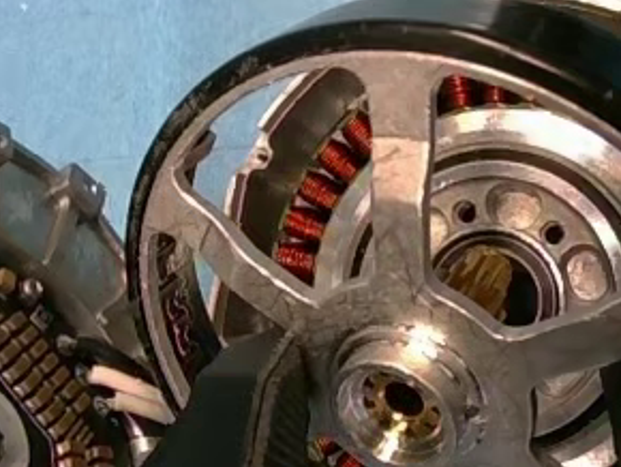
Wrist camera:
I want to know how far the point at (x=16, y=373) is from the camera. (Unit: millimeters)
121 mm.
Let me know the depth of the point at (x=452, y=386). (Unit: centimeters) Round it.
9 cm.
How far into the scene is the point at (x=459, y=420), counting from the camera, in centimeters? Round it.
10 cm.
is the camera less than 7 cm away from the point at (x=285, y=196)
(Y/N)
N.
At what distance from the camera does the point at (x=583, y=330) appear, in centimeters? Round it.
9 cm.
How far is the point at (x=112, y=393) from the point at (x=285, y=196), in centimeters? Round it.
4 cm.
